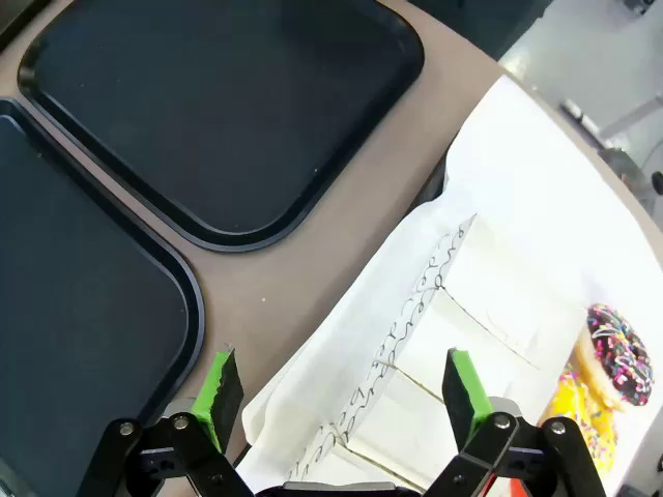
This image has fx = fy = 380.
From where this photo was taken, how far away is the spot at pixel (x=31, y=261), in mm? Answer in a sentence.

The camera sees the spot at pixel (x=31, y=261) at a depth of 233 mm.

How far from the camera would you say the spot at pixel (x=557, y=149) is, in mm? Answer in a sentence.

The spot at pixel (x=557, y=149) lies at roughly 272 mm from the camera.

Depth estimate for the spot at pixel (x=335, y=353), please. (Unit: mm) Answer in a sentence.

From the viewpoint of this photo, the spot at pixel (x=335, y=353) is 217 mm away.

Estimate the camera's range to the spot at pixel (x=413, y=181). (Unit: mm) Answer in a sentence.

The spot at pixel (x=413, y=181) lies at roughly 286 mm from the camera.

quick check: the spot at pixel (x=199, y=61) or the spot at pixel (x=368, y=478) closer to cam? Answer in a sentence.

Between the spot at pixel (x=199, y=61) and the spot at pixel (x=368, y=478), the one that comes first in depth is the spot at pixel (x=368, y=478).

